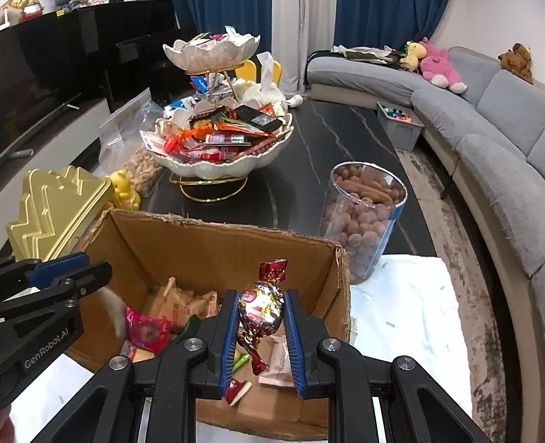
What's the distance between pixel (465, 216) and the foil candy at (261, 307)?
136 cm
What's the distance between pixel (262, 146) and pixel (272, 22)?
213 cm
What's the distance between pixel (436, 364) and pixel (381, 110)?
157 cm
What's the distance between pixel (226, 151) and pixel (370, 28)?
235 cm
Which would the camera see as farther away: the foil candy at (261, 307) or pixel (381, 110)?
pixel (381, 110)
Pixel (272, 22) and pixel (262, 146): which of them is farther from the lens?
pixel (272, 22)
